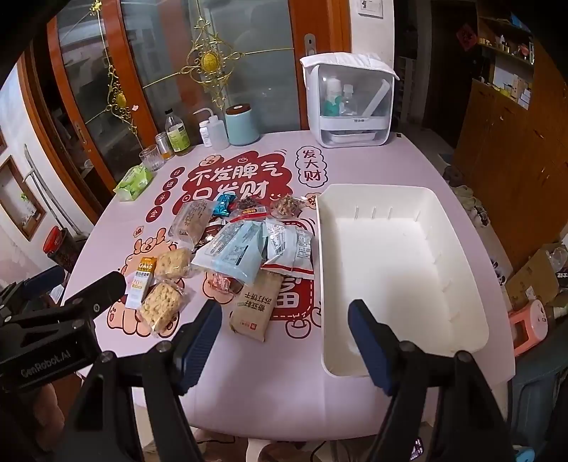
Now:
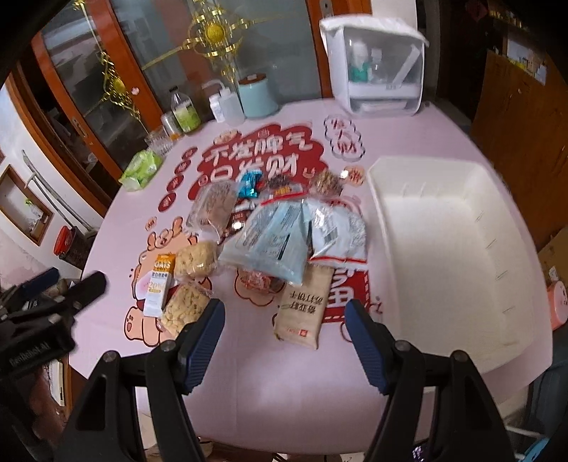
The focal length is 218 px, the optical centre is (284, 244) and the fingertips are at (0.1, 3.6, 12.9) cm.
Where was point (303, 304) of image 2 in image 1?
[254, 303]
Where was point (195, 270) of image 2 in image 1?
[171, 271]
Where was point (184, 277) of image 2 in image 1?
[162, 276]
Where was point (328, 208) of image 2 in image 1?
[281, 226]
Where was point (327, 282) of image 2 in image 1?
[277, 287]
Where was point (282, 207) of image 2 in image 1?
[246, 224]
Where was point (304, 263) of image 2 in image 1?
[257, 270]
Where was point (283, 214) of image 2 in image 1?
[246, 230]
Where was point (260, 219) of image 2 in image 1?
[227, 233]
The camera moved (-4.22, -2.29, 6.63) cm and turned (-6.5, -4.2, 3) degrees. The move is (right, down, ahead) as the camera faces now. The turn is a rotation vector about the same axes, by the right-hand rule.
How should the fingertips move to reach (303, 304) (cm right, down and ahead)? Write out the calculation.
Match in image 1: (254, 303)
Lens distortion: small
With the camera's turn undone = (254, 303) rotated by (6.5, 4.2, -3) degrees = (273, 278)
Parallax in x = 273 - 303 = -30 px
Pixels from centre = 273 - 284 = -11 px
Depth = (focal length × move right - pixels from centre × move ahead) / parallax = (218 × (-4.22) - (-11) × 6.63) / (-30) = (-919.96 - (-72.93)) / (-30) = -847.03 / (-30) = 28.2 cm
Right of the camera ≈ 2.5 cm
Down from the camera ≈ 8.0 cm
From the fingertips = (right, down, depth) - fingertips = (2.5, 8.0, 28.2) - (0.1, 3.6, 12.9) = (2.4, 4.4, 15.3) cm
Between the fingers? no
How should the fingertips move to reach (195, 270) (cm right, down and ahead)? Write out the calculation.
Match in image 1: (171, 271)
Lens distortion: too large to triangulate
Estimated depth ≈ 32.3 cm
Right of the camera ≈ -14.1 cm
Down from the camera ≈ 4.0 cm
From the fingertips = (right, down, depth) - fingertips = (-14.1, 4.0, 32.3) - (0.1, 3.6, 12.9) = (-14.2, 0.4, 19.4) cm
Between the fingers? no
